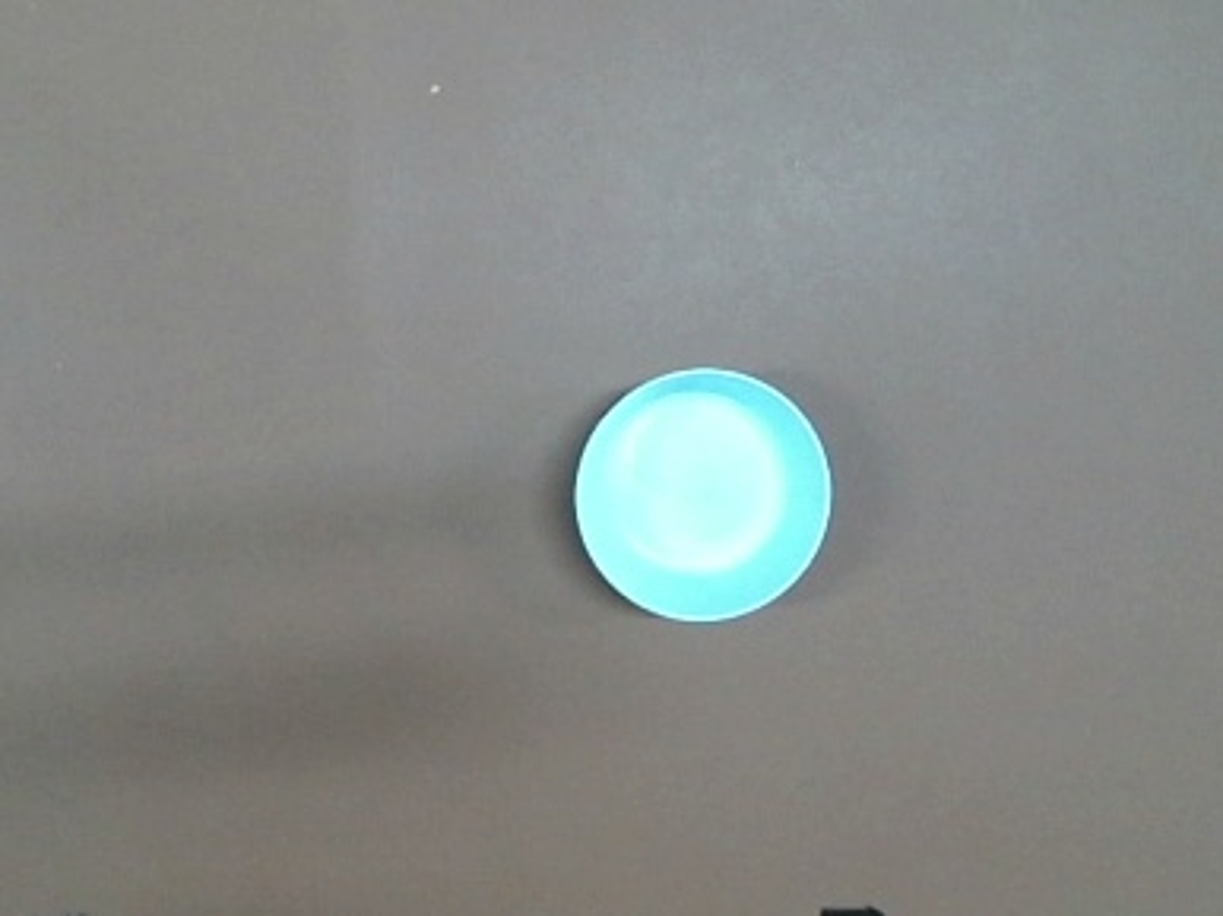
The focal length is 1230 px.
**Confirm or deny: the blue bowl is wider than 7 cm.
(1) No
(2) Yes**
2

